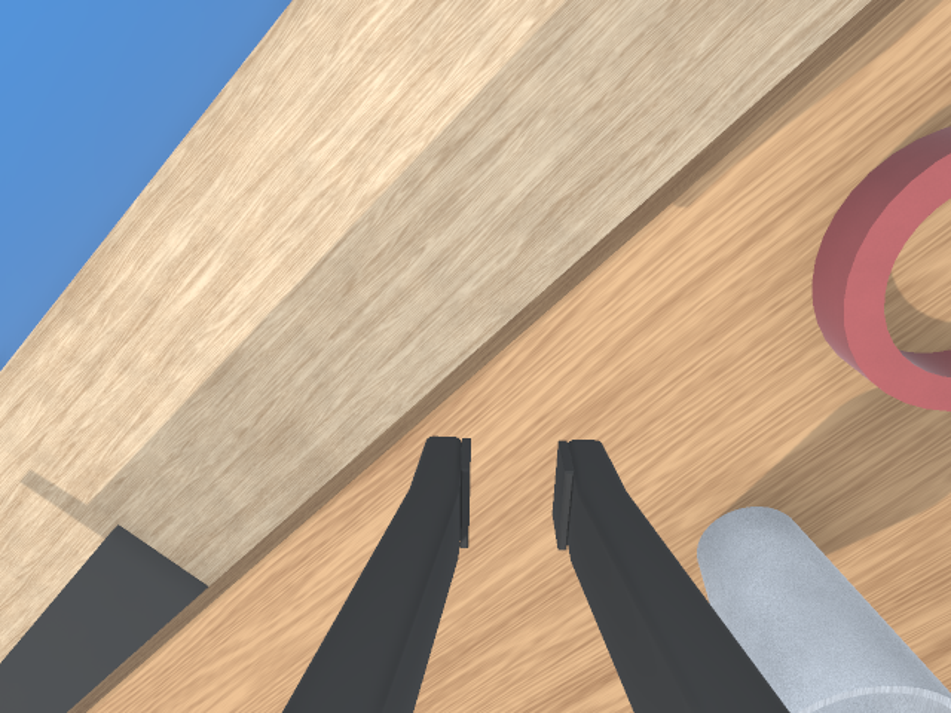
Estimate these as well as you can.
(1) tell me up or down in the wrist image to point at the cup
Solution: down
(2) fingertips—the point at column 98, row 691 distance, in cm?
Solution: 36.1 cm
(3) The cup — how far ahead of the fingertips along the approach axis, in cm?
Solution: 3.2 cm
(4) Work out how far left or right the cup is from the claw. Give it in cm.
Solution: right by 10.8 cm
